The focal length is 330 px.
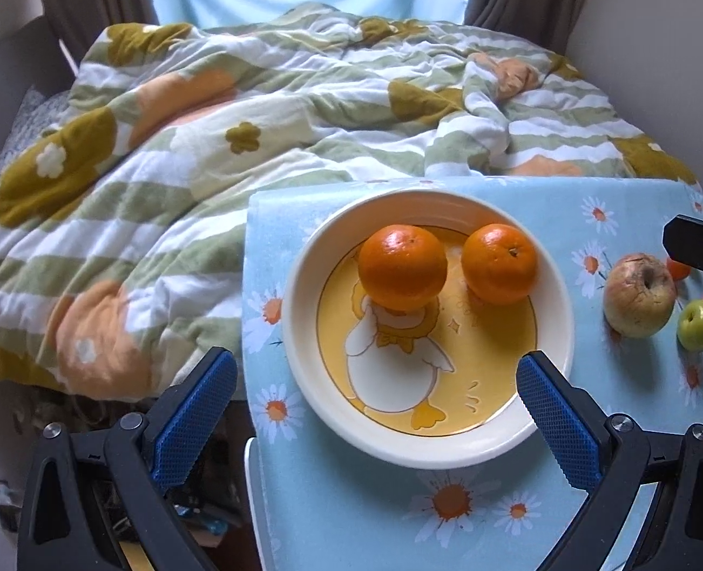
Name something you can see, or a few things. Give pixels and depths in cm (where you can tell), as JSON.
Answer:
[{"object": "blue daisy tablecloth", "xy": [435, 546]}, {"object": "cream plate", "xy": [322, 406], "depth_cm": 17.9}, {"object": "wrinkled apple", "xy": [639, 296], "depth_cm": 18.6}, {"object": "green fruit", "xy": [698, 325]}, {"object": "flowered quilt", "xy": [192, 142], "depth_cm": 52.0}]

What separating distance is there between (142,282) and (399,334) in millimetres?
436

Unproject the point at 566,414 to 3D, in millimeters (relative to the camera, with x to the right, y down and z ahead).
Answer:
(57, 37, 72)

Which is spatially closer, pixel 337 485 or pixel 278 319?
pixel 337 485

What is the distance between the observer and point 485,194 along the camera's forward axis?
29.6 centimetres

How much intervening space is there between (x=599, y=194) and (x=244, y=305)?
0.394m

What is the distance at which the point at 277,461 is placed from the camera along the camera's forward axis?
0.194 meters

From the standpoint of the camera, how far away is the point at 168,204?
0.505 metres

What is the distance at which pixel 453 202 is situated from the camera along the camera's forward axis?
0.819 feet

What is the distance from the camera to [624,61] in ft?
2.170

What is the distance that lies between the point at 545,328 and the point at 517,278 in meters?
0.052

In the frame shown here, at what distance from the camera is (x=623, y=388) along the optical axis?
205 mm

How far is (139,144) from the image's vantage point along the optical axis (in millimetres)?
542

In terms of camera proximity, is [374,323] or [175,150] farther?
[175,150]

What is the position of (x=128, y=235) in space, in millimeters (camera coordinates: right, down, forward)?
(-392, -77, 483)

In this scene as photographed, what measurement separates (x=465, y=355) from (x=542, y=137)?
66.1 centimetres

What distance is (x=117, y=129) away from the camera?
0.498 metres

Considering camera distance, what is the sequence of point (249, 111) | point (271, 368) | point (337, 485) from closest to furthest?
point (337, 485)
point (271, 368)
point (249, 111)
